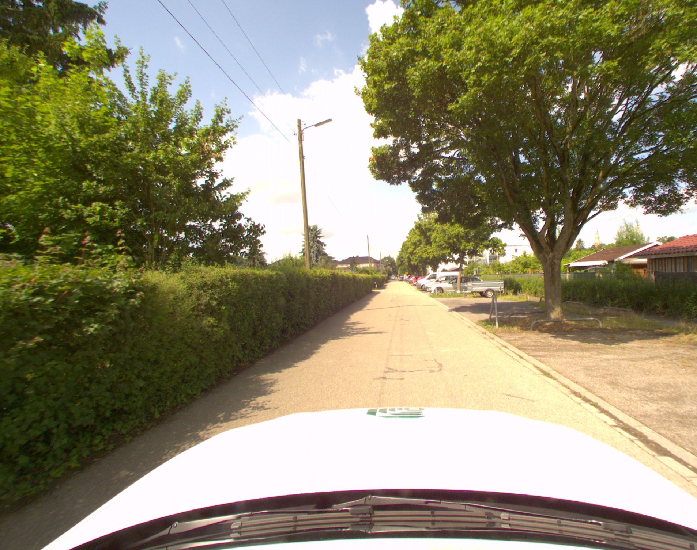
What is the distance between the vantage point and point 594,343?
685 centimetres

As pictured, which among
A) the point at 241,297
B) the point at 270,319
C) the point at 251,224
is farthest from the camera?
the point at 251,224

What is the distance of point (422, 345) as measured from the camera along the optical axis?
7.52 metres

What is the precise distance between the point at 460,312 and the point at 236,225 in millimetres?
9142

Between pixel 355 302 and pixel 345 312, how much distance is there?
5313 millimetres

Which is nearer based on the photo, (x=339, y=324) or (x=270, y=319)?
(x=270, y=319)

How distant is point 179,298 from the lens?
5.02 m

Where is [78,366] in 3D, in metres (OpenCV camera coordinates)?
(-2.29, 0.78, 3.37)

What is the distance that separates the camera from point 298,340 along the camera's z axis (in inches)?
334

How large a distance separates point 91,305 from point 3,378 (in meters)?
0.95

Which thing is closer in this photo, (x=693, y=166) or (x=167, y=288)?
(x=167, y=288)

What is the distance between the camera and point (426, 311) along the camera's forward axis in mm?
14426

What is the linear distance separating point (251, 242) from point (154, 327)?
4.19 meters

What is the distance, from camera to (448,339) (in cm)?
817

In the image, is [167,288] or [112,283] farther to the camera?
[167,288]

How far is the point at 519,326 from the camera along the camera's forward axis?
9.43m

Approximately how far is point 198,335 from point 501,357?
4.94 meters

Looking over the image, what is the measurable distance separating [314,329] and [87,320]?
7.00m

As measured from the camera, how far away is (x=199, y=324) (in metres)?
5.01

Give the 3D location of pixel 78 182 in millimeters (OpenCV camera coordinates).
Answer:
(-5074, -1749, 7442)

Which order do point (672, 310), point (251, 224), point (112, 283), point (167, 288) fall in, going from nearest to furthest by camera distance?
point (112, 283), point (167, 288), point (251, 224), point (672, 310)

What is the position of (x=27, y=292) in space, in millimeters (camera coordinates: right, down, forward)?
(-2297, 126, 2882)

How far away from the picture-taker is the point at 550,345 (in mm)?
6960
